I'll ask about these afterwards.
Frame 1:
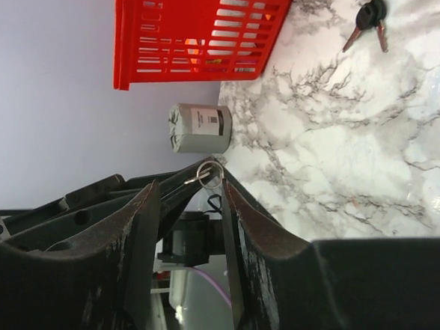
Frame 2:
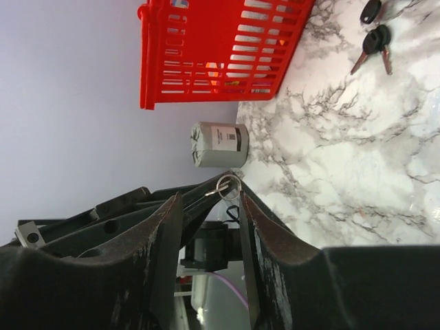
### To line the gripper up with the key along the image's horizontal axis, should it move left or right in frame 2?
Right.

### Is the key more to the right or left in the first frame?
Right.

